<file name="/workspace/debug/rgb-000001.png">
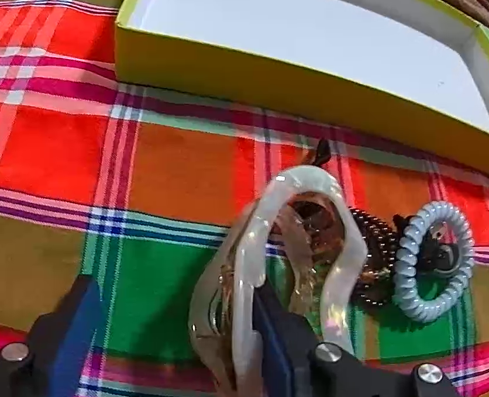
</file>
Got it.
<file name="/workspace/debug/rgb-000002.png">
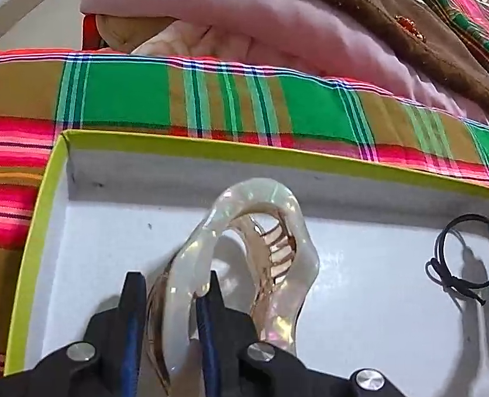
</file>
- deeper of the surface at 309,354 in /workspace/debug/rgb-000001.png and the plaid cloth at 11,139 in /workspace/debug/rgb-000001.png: plaid cloth at 11,139 in /workspace/debug/rgb-000001.png
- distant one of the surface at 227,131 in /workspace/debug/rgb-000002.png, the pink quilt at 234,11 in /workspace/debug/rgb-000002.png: pink quilt at 234,11 in /workspace/debug/rgb-000002.png
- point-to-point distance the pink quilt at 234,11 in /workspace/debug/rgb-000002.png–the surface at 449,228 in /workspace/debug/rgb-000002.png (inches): 10.1
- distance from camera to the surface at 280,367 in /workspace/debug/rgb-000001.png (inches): 3.1
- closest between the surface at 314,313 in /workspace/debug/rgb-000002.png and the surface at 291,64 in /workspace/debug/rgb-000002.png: surface at 314,313 in /workspace/debug/rgb-000002.png
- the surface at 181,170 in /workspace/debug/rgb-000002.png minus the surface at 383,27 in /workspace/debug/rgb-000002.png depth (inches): -7.7
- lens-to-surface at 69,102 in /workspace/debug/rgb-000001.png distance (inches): 5.6
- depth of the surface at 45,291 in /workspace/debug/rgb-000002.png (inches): 4.3
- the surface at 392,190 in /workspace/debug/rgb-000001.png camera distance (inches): 6.8
